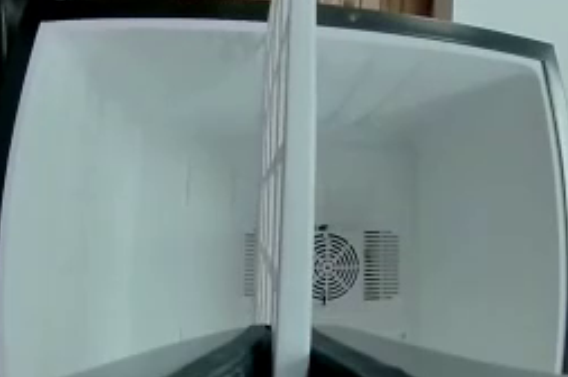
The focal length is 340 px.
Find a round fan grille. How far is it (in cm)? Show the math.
Pixel: (333, 259)
Edges: (334, 300), (337, 235)
Span in pixels = sqrt((337 - 334)^2 + (300 - 235)^2) = 65 px
Physical span: about 8.1 cm
Distance from the camera = focal length * physical span / span in pixels = 340 * 8.1 / 65 = 42.4 cm
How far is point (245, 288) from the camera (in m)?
0.389
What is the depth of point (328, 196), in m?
0.420
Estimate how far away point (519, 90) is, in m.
0.256
